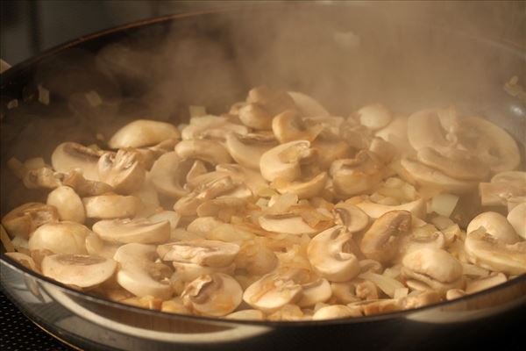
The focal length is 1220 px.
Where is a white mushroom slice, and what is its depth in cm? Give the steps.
Position in the image: (200, 253)
Opposite edges: (157, 251), (237, 254)
Span in the image = sqrt((237 - 157)^2 + (254 - 251)^2) = 80 px
Physical span ≈ 3.9 cm
Depth = focal length * physical span / span in the image = 1220 * 3.9 / 80 = 59.5 cm
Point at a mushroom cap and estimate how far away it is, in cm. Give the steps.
Position in the image: (132, 231)
Opposite edges: (93, 229), (169, 232)
Span in the image = sqrt((169 - 93)^2 + (232 - 229)^2) = 76 px
Physical span ≈ 3.9 cm
Depth = focal length * physical span / span in the image = 1220 * 3.9 / 76 = 62.6 cm
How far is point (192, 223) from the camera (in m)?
0.649
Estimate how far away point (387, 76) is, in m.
0.795
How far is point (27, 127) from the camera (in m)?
0.729
